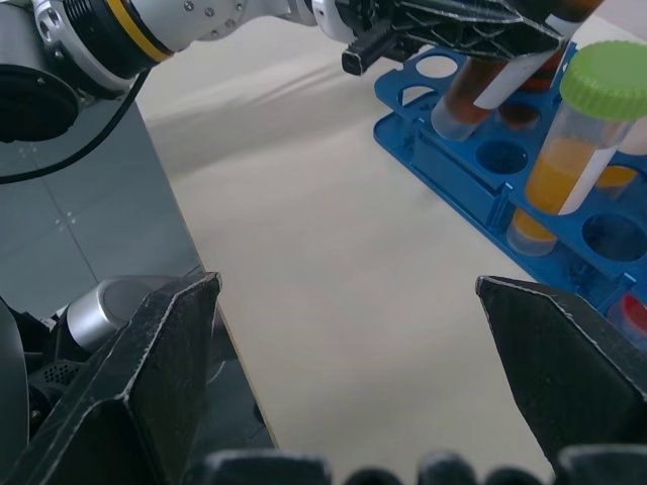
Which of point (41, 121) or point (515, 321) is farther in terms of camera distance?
point (41, 121)

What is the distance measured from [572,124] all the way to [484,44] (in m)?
0.050

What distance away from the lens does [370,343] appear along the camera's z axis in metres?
0.226

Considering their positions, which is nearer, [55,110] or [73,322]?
[55,110]

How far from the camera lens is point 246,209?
0.934ft

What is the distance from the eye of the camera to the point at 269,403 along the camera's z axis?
0.710 ft

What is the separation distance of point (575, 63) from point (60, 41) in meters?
0.270

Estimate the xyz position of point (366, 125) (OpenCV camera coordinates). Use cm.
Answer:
(3.6, -9.0, 31.4)

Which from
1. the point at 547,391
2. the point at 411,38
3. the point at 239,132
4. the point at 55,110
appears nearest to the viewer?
the point at 547,391

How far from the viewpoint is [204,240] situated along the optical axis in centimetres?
27.5

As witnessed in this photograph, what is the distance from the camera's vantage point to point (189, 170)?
31.0 centimetres

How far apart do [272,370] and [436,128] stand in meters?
0.173

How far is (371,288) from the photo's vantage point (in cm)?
24.3

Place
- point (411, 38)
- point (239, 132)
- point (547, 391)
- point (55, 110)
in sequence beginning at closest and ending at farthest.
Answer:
point (547, 391), point (411, 38), point (55, 110), point (239, 132)

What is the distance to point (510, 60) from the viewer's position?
0.177 meters

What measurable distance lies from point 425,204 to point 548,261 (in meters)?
0.082

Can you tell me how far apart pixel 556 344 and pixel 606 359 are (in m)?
0.011

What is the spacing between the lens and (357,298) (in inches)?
9.47

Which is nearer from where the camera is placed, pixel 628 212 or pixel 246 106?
pixel 628 212

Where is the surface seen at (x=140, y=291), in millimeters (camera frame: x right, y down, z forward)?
(-181, 52, 400)

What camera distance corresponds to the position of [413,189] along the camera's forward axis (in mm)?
278

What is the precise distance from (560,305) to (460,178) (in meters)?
0.185

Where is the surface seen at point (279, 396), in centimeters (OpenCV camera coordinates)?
(-2.2, 8.6, 21.8)
